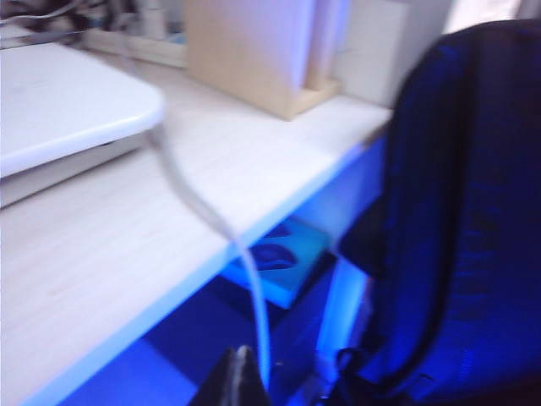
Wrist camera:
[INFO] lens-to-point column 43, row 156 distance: 296 millimeters
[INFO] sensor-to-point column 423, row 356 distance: 401 millimeters
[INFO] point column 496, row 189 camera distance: 356 millimeters
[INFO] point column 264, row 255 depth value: 644 millimeters
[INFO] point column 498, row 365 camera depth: 408 millimeters
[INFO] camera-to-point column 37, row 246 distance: 282 millimeters
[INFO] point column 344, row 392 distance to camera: 458 millimeters
